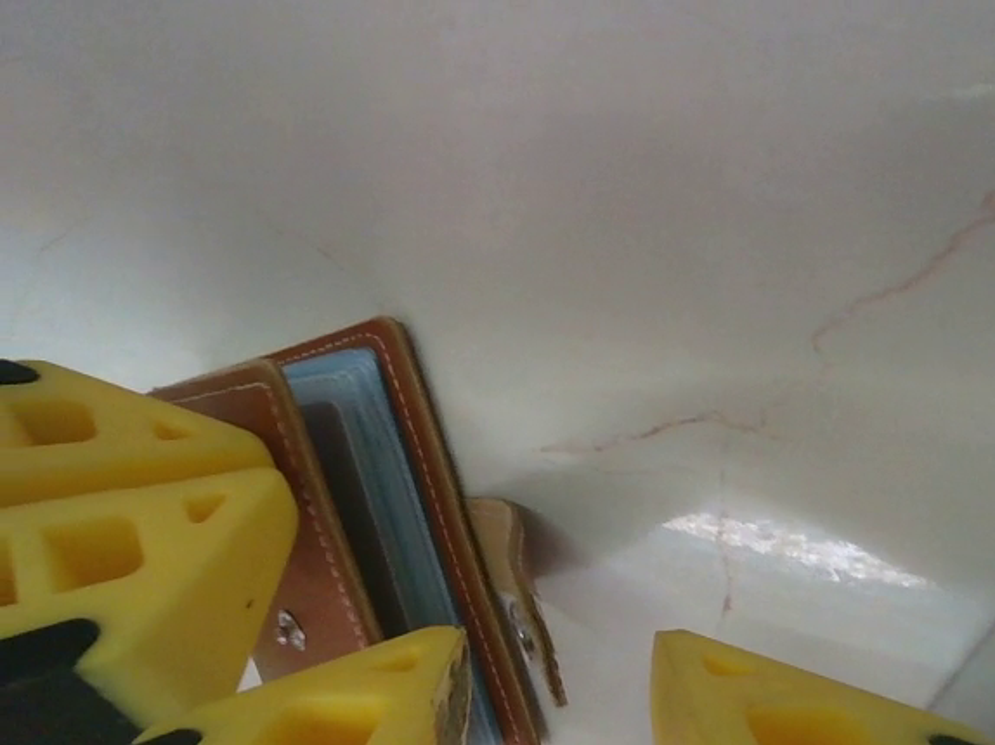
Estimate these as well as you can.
In the gripper's forward direction, the gap from the tips to the strap measures 4.0 cm.
Measured sideways from the fingers, the position of the strap is 0.8 cm to the left.
